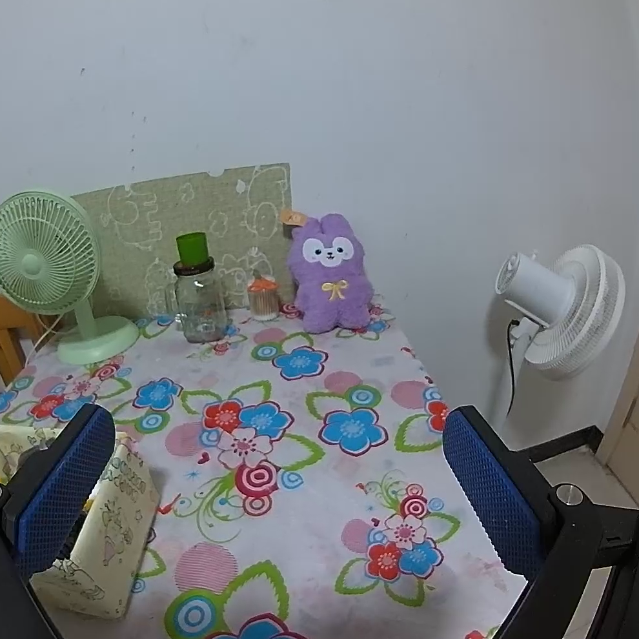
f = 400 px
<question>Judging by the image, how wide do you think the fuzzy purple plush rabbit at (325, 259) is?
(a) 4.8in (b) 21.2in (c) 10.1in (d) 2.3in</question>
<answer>a</answer>
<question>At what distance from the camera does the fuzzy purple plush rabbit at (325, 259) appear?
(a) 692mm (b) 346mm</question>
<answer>a</answer>
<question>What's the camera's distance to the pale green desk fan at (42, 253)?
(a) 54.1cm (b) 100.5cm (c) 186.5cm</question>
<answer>a</answer>
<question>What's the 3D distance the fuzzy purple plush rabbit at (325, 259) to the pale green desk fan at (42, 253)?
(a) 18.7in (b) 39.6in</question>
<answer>a</answer>
